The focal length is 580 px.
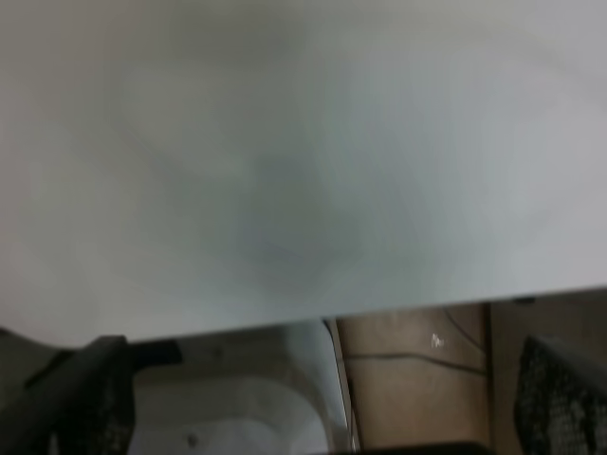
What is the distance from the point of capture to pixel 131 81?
0.771 ft

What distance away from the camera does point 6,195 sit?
252 mm

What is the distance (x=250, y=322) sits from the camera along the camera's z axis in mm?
261

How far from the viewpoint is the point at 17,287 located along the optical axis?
0.26 meters

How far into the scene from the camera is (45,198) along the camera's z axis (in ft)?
0.83

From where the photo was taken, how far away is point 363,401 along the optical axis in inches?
33.82

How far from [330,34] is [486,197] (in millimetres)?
89

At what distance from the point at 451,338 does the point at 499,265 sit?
622 millimetres

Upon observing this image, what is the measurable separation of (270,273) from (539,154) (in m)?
0.12

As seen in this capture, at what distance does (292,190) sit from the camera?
0.782ft

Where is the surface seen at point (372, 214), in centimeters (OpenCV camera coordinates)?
(2.7, -0.6, 23.8)

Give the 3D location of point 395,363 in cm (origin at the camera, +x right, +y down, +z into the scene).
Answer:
(13.0, 19.7, 84.4)

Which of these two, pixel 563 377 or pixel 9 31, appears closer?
pixel 563 377

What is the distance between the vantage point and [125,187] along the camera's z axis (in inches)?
9.84

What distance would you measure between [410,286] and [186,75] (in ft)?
0.42

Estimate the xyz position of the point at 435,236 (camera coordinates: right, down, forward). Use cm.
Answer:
(5.4, 0.3, 23.8)

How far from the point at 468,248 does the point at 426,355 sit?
63.8 centimetres

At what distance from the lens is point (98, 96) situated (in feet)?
0.78

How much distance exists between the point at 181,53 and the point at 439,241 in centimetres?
12.9

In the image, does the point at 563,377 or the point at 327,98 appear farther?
the point at 327,98
